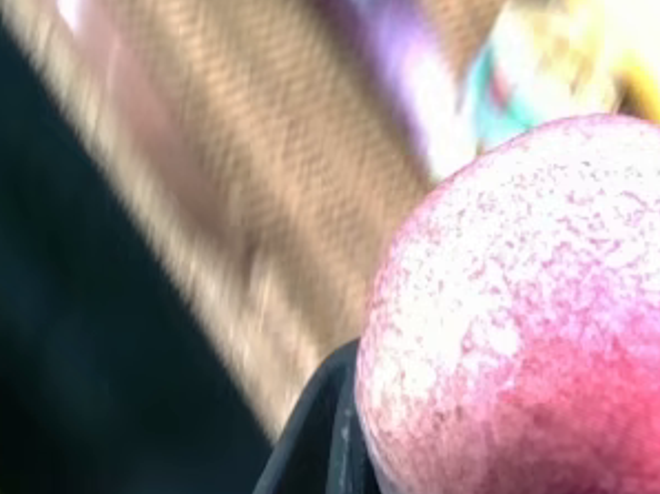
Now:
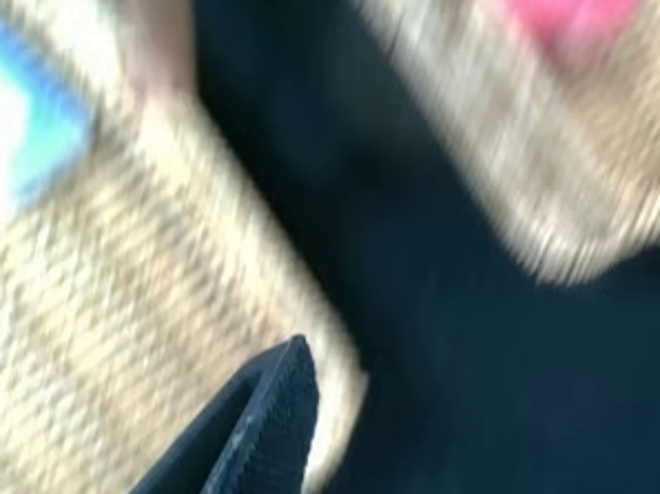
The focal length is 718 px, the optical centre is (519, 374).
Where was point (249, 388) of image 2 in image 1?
on the gripper
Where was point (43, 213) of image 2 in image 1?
out of view
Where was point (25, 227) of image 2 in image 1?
out of view
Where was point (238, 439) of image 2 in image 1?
on the gripper
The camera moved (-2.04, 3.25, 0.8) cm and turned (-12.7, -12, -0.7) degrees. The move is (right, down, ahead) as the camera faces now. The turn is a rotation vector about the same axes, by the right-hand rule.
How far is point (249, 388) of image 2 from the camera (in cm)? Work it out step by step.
Match in image 1: it moves with the camera, so can't triangulate
Depth ≈ 10.2 cm
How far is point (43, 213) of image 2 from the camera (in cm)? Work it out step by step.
Match in image 1: out of view, so can't triangulate
Depth ≈ 20.9 cm
